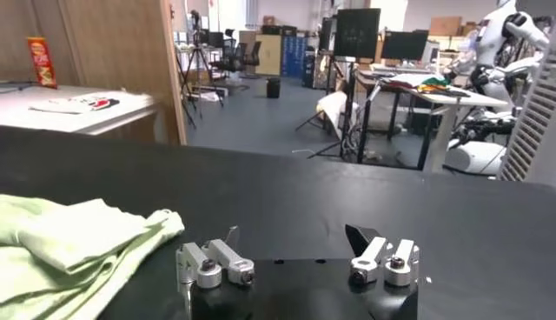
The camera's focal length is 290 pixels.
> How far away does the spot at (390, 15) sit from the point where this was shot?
around 20 ft
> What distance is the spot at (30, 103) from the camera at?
around 3 ft
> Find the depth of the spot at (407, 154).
around 10 ft
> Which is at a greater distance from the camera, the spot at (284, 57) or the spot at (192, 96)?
the spot at (284, 57)
